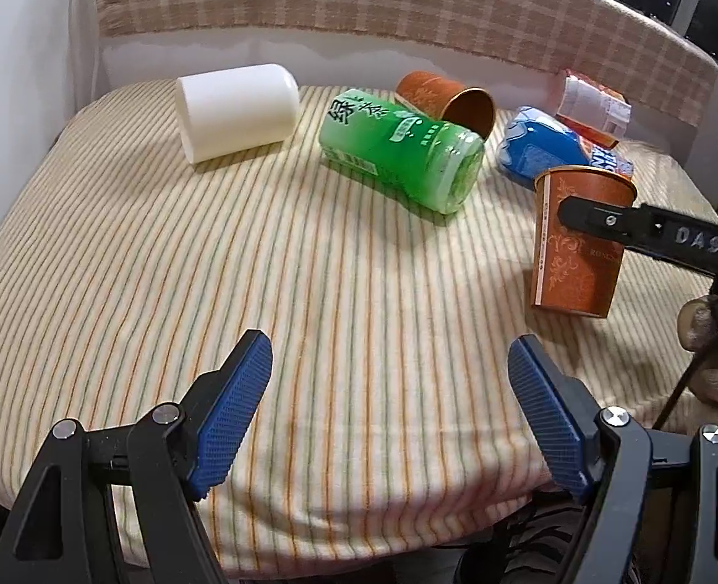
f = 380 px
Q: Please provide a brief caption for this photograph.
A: Assorted containers on a striped cloth
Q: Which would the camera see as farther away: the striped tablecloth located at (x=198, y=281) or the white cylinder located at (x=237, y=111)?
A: white cylinder
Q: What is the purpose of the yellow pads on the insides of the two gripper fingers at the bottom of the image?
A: The pads are blue, not yellow; presumably for gripping.
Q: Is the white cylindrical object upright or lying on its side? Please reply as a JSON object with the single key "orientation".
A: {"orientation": "lying on its side"}
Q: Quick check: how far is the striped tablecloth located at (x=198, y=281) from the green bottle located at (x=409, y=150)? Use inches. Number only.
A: 6.5
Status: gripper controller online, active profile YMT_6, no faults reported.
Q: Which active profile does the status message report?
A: The active profile is YMT_6.
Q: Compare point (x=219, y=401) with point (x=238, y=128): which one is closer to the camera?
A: point (x=219, y=401)
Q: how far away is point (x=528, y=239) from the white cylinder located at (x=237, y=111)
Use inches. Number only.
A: 9.9
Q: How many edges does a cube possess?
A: Twelve edges
